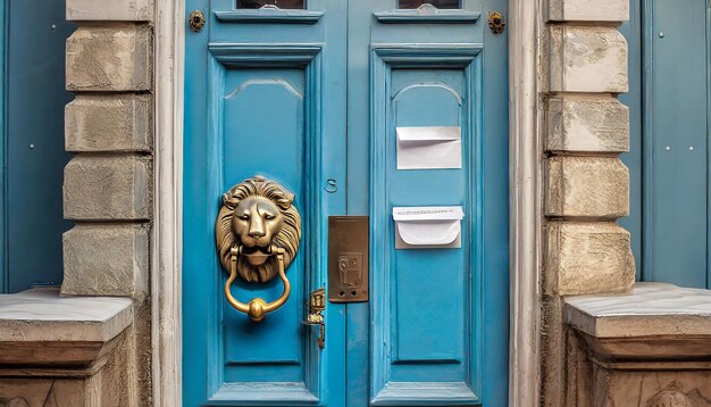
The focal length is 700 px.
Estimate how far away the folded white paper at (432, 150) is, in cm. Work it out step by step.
Opposite edges: (396, 148), (461, 146)
Real size ≈ 25.9 cm
Size in pixels = √((461 - 396)² + (148 - 146)²) = 65 px
Depth = focal length · real size / size in pixels = 700 · 25.9 / 65 = 278.9 cm
